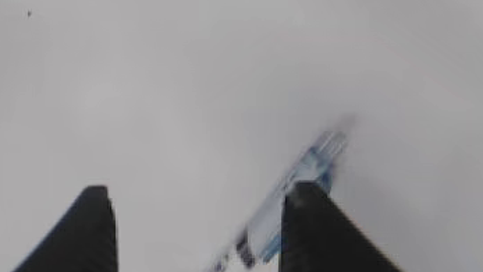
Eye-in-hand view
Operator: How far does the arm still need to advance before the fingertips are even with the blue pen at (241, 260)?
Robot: Around 10.5 cm.
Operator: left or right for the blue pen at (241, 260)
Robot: Right.
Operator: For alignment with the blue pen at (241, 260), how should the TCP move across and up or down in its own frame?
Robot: Right: 1.9 cm, then down: 10.3 cm.
